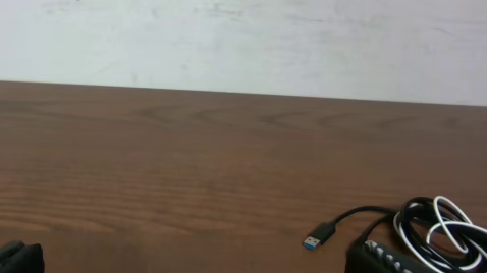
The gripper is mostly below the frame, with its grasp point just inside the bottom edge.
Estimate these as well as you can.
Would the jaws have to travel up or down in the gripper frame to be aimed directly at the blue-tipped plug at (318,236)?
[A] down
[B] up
A
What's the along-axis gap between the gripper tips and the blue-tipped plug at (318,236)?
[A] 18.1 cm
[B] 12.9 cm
A
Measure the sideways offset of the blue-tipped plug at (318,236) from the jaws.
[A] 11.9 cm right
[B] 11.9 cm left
A
